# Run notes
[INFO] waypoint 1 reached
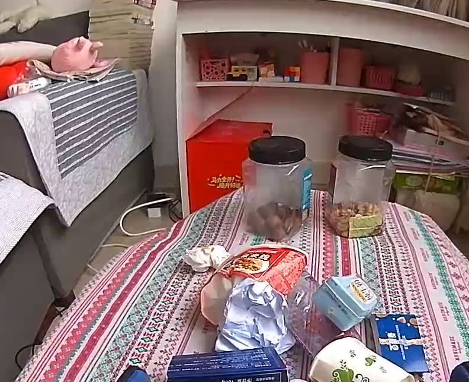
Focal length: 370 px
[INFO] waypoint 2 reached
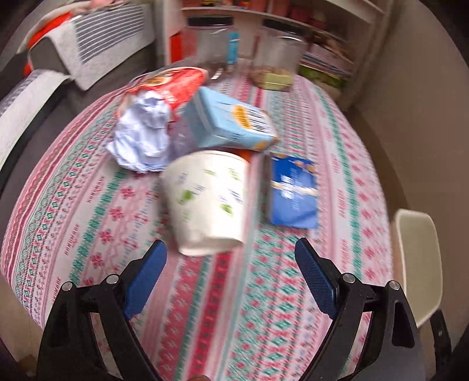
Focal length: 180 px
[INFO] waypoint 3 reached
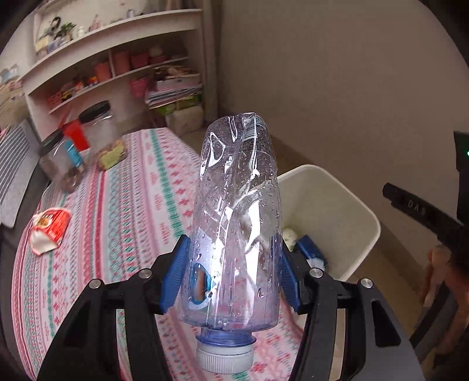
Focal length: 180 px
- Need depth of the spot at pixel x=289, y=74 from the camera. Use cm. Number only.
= 55.0
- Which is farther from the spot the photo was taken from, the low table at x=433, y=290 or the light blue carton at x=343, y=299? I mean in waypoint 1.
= low table
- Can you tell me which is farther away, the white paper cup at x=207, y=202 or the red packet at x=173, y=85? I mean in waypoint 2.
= red packet
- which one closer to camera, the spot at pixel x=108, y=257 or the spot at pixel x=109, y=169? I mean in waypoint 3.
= spot at pixel x=108, y=257
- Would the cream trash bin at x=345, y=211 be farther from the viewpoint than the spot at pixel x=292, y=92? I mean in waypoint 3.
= no
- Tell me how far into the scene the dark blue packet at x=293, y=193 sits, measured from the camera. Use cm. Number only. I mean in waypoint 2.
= 18.5
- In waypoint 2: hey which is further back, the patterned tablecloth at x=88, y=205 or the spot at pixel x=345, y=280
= patterned tablecloth at x=88, y=205
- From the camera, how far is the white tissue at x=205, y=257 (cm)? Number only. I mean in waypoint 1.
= 53.2
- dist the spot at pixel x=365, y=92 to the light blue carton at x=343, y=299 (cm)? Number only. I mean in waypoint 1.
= 109.0
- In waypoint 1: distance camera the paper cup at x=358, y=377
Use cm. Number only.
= 28.0
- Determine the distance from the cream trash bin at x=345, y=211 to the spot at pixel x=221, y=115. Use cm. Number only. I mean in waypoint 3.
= 96.8
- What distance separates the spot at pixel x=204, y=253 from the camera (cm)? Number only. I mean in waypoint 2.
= 15.7
